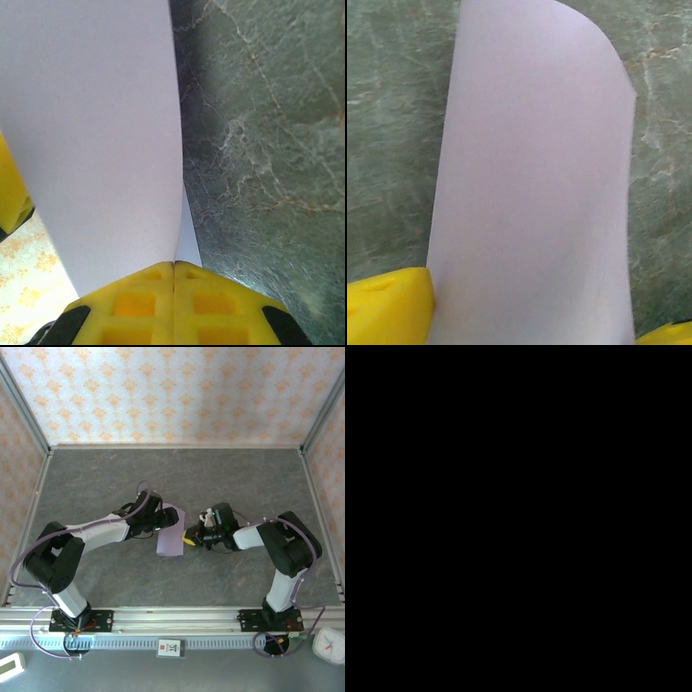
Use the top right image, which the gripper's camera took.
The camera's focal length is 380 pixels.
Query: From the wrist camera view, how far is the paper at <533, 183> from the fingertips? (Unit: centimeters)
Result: 3.1 centimeters.
